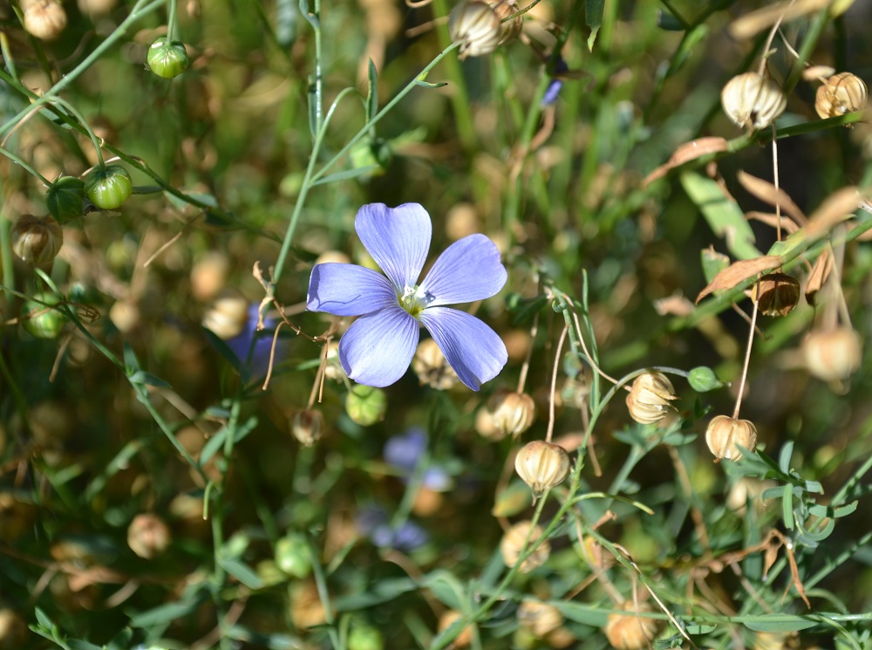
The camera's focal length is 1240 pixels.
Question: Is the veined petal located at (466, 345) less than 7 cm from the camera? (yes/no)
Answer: no

